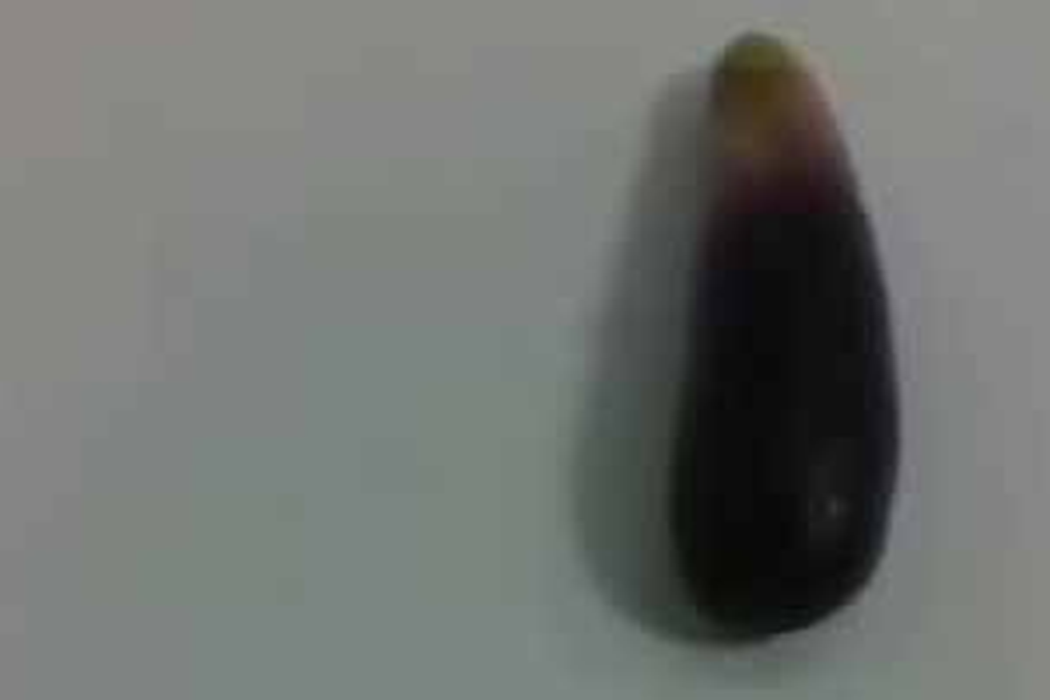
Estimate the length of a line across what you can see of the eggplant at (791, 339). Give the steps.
Physical span ≈ 3.9 cm
Edges: (690, 330), (889, 349)
Span in the image = √((889 - 690)² + (349 - 330)²) = 200 px
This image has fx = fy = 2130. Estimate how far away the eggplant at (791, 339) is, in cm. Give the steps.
Depth = focal length · physical span / span in the image = 2130 · 3.9 / 200 = 41.5 cm
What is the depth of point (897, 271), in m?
0.471
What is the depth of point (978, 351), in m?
0.459
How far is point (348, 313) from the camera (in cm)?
46.1
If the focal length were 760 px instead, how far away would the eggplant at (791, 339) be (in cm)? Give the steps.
Depth = focal length · physical span / span in the image = 760 · 3.9 / 200 = 14.8 cm
